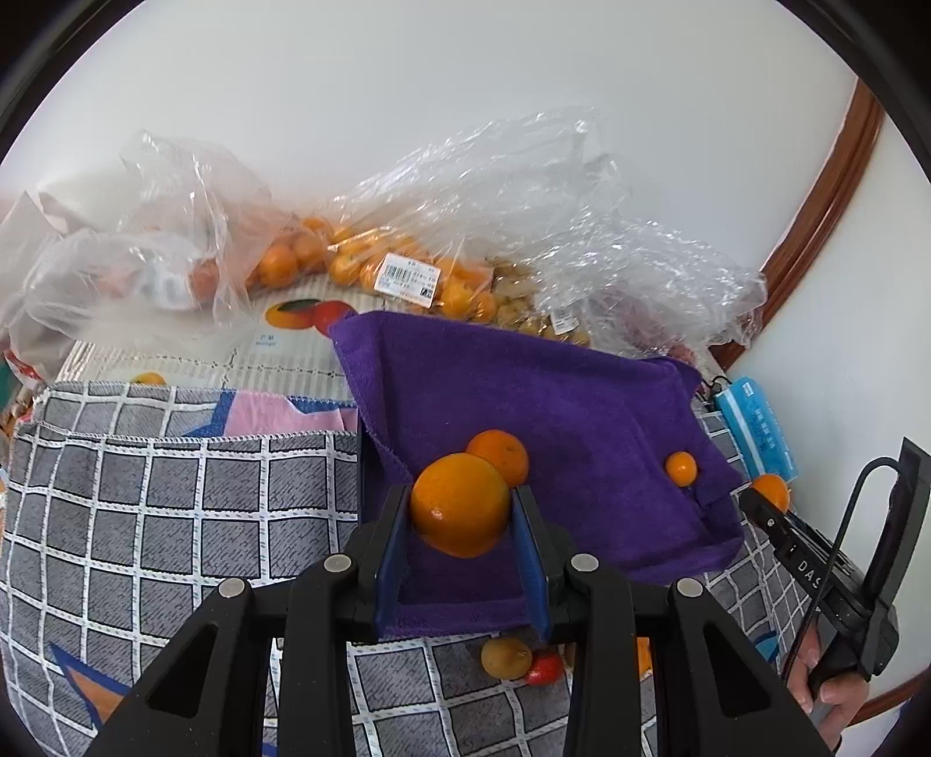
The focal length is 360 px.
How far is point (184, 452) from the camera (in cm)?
17.4
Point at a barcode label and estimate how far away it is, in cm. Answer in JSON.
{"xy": [408, 279], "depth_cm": 30.5}
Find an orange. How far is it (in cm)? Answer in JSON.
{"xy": [460, 503], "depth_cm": 10.5}
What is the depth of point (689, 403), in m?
0.328
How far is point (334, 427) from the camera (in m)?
0.222
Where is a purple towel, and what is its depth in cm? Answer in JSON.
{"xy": [599, 421], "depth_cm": 30.6}
